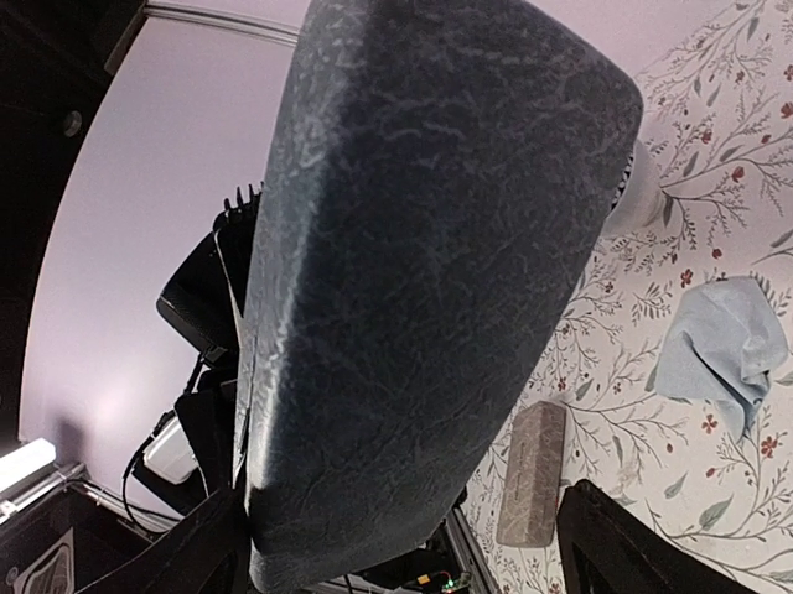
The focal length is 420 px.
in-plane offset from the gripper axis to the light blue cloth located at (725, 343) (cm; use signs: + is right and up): [+23.1, -4.5]
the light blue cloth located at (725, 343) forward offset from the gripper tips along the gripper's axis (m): 0.137
